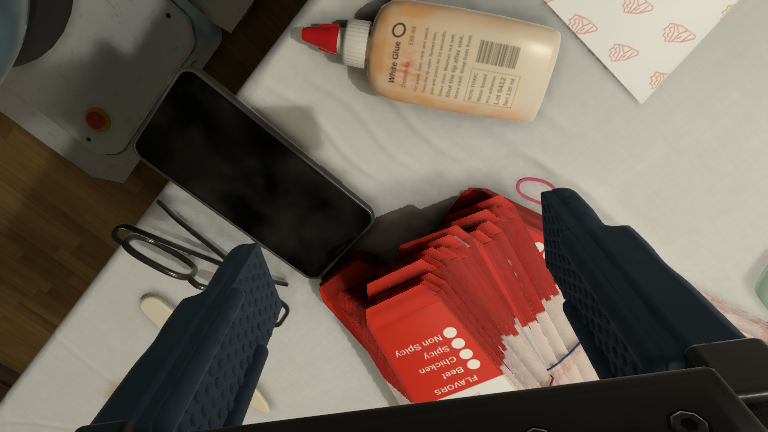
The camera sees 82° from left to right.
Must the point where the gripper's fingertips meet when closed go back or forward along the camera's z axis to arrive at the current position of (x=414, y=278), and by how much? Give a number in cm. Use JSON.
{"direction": "forward", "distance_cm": 12.3}

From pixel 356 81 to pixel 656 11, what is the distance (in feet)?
0.599

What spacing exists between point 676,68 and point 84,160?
1.057 meters

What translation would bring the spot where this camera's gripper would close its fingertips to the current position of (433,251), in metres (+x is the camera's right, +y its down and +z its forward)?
(0.025, 0.010, 0.125)

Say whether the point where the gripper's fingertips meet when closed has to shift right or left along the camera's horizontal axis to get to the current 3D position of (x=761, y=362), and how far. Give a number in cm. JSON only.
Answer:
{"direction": "right", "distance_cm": 5.2}

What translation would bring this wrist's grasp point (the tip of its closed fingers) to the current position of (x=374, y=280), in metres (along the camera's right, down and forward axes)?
(-0.012, 0.029, 0.132)

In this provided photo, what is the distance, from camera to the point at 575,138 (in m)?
0.296

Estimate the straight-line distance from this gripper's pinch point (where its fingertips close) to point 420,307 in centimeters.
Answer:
13.0

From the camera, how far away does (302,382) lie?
40.3 cm

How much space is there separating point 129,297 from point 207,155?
0.158 meters

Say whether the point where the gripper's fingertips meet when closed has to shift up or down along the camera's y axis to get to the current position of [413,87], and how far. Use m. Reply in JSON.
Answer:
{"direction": "up", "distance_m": 0.088}

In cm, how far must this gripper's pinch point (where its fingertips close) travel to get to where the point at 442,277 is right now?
13.0

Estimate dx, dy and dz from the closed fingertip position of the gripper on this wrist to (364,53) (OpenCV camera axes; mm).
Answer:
(-17, -106, 100)

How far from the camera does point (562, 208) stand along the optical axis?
0.420ft

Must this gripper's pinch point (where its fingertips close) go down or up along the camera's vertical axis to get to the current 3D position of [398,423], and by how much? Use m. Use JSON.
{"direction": "down", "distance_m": 0.016}

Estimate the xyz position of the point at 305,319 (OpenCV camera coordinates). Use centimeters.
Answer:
(-6.6, 8.7, 37.2)

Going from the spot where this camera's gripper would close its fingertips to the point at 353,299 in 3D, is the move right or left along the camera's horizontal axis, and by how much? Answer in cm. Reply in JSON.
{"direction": "left", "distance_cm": 2.7}

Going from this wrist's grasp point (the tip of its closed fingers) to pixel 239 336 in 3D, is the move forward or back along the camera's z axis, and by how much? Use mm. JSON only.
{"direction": "back", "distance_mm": 27}

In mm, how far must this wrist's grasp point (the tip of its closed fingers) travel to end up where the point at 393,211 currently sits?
173

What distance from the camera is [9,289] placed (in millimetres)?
1275
